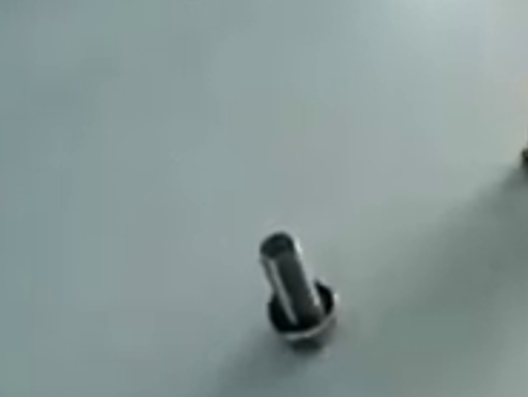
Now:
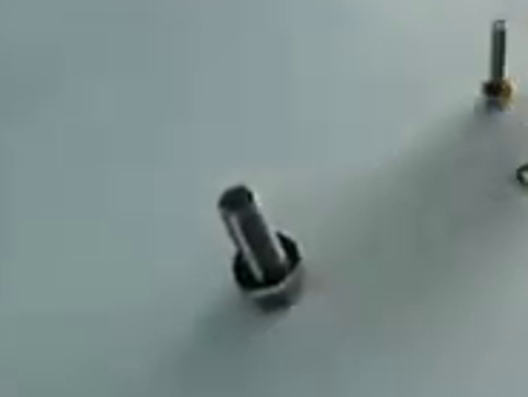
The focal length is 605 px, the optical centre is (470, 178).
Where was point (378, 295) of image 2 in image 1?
[410, 344]
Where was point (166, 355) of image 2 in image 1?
[198, 391]
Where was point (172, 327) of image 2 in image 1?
[205, 363]
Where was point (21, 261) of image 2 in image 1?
[53, 288]
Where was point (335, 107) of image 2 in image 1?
[372, 158]
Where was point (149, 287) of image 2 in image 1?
[183, 323]
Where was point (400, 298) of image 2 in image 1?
[432, 347]
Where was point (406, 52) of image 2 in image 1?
[442, 107]
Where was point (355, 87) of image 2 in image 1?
[391, 139]
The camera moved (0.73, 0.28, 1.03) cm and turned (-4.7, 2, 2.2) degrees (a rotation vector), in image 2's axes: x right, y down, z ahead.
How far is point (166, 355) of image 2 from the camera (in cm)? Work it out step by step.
Match in image 1: (198, 391)
Lens distortion: too large to triangulate
Depth: about 26.3 cm
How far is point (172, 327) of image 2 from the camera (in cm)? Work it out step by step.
Match in image 1: (205, 363)
Lens distortion: too large to triangulate
Depth: about 27.3 cm
